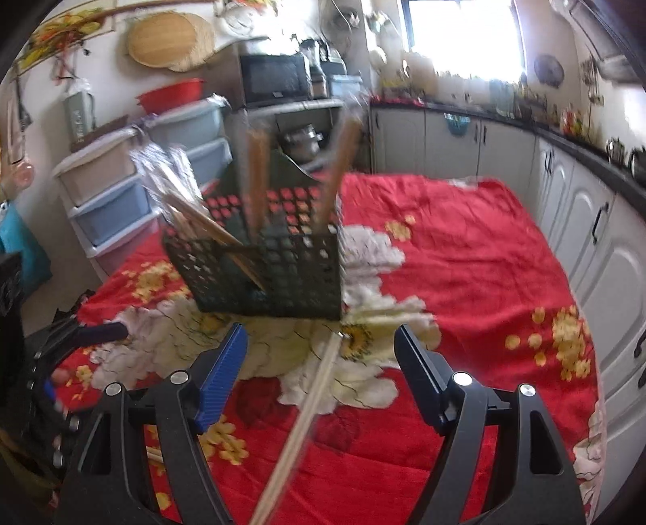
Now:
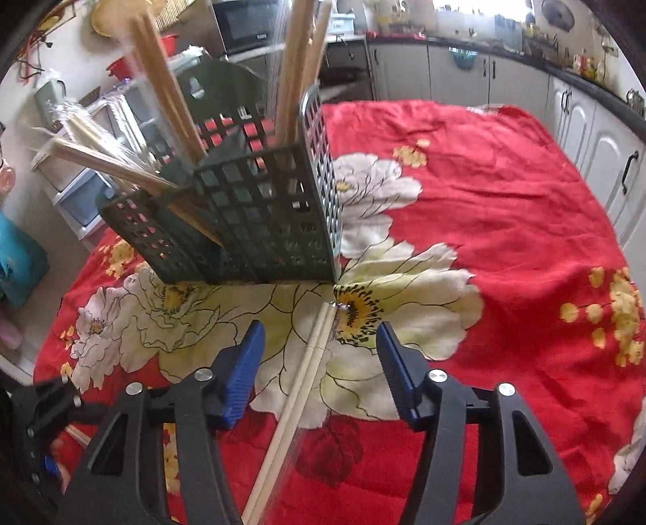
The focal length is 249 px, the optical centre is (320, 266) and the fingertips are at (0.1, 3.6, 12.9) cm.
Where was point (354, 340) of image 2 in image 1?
[353, 357]
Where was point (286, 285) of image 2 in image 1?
[305, 319]
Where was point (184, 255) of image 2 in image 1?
[229, 292]
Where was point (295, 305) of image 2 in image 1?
[312, 334]
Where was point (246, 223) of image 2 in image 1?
[287, 275]
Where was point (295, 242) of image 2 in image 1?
[317, 291]
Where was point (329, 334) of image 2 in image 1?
[336, 353]
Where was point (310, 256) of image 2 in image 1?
[326, 301]
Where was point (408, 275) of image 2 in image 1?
[391, 317]
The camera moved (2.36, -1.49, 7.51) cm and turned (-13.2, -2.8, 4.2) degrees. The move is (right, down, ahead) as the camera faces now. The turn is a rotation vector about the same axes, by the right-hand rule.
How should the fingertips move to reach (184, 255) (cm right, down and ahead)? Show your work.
Match in image 1: (229, 292)
Lens distortion: too large to triangulate
Depth ≈ 17.0 cm
Right of the camera ≈ -10.4 cm
Down from the camera ≈ -0.8 cm
From the fingertips = (right, down, depth) - fingertips = (-10.4, -0.8, 17.0) - (0.1, 3.6, 12.9) = (-10.5, -4.4, 4.1) cm
Would closing now pinch that exact spot? no
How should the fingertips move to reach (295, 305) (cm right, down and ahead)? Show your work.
Match in image 1: (312, 334)
Lens distortion: small
Corrected for the turn = (312, 334) rotated by (13.2, 2.8, -4.2) degrees = (327, 275)
Shift in x = 327 - 295 = 32 px
Pixels from centre = 327 - 320 = 7 px
Depth = (focal length · move right - pixels from centre · move ahead) / shift = (249 · 2.36 - 7 · 7.51) / 32 = (587.64 - 52.57) / 32 = 535.07 / 32 = 16.7 cm
Right of the camera = (x - centre x) · depth / focal length = (295 - 320) · 16.7 / 249 = -1.7 cm
Down from the camera = (y - centre y) · depth / focal length = (305 - 266) · 16.7 / 249 = 2.6 cm
From the fingertips = (right, down, depth) - fingertips = (-1.7, 2.6, 16.7) - (0.1, 3.6, 12.9) = (-1.8, -1.0, 3.8) cm
Would closing now pinch that exact spot? no
